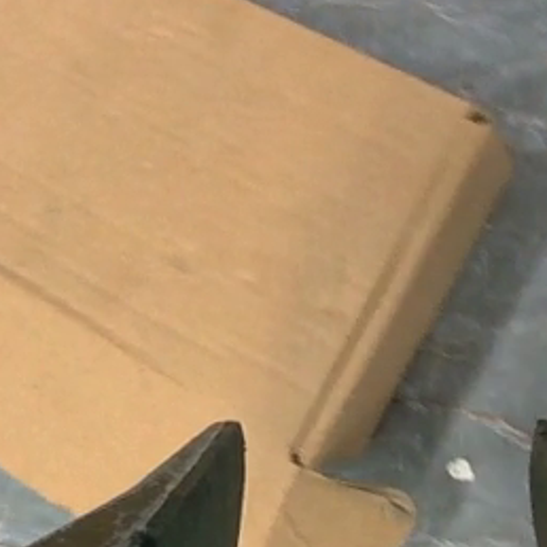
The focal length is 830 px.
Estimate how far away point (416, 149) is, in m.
0.19
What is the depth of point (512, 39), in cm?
23.9
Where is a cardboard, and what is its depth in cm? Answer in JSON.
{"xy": [83, 196], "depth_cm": 21.1}
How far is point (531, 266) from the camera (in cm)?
23.6
